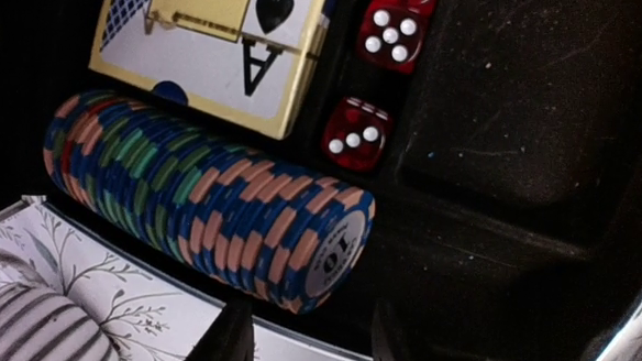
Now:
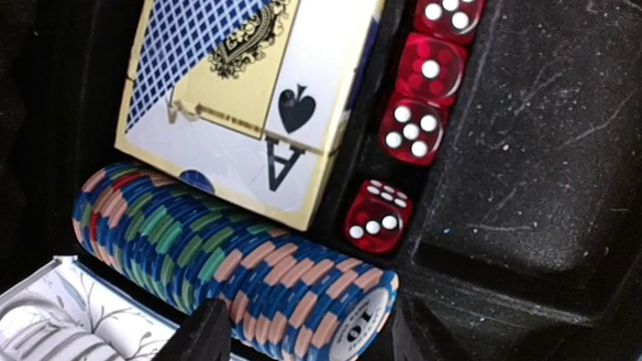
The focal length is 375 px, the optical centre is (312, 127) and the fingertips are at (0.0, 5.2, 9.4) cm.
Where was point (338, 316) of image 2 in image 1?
[318, 234]
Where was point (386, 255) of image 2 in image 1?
[367, 174]
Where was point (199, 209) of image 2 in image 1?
[175, 130]
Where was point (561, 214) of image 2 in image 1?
[548, 139]
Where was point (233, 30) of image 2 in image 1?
out of view
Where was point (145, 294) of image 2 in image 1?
[119, 234]
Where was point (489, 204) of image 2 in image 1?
[474, 125]
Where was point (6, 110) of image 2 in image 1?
out of view
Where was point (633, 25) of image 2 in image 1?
out of view
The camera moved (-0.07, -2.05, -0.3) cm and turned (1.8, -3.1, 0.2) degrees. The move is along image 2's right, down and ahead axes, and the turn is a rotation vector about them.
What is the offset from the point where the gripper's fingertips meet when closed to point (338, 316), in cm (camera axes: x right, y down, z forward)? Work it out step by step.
In image 1: (318, 234)
Lens distortion: too large to triangulate
Depth by eye ≈ 8.6 cm
Right of the camera ≈ 0.6 cm
Down from the camera ≈ 4.7 cm
Offset = (right, down, depth) − fingertips = (0.6, 4.7, 8.6) − (0.0, 5.2, 9.4) = (0.6, -0.5, -0.8) cm
Between the fingers? yes
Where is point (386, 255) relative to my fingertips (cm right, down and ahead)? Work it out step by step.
In image 1: (367, 174)
Lens distortion: too large to triangulate
Depth by eye ≈ 10.0 cm
Right of the camera ≈ 2.1 cm
Down from the camera ≈ 3.6 cm
Offset = (right, down, depth) − fingertips = (2.1, 3.6, 10.0) − (0.0, 5.2, 9.4) = (2.1, -1.6, 0.6) cm
Between the fingers? maybe
